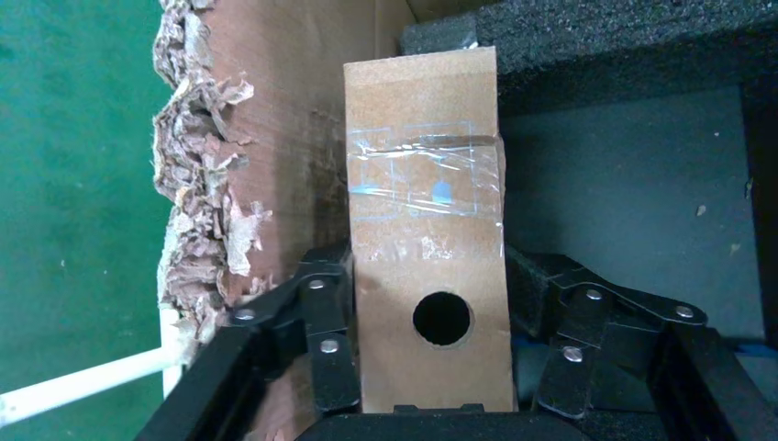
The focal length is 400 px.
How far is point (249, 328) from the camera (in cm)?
10.5
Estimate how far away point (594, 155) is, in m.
0.306
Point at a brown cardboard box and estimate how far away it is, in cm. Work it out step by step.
Position in the image: (422, 138)
Edge pixels: (351, 236), (501, 229)
Size in the image = sqrt((501 - 351)^2 + (236 - 229)^2) = 150 px
Real size: about 5.2 cm
Distance from the camera = focal length * real size / size in the image = 400 * 5.2 / 150 = 13.9 cm
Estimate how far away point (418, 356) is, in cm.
13.7
